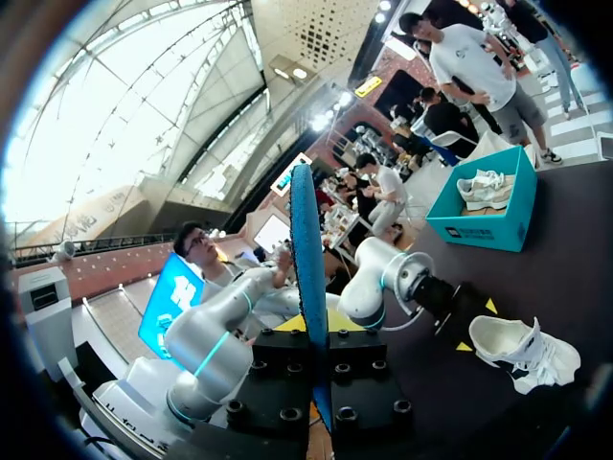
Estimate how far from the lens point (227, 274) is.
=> 0.989 m
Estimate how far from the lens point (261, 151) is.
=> 6.378 m
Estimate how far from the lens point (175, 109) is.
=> 3.161 m
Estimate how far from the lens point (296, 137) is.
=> 6.786 m
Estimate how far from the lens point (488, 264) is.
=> 0.427 m
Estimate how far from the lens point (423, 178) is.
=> 3.409 m
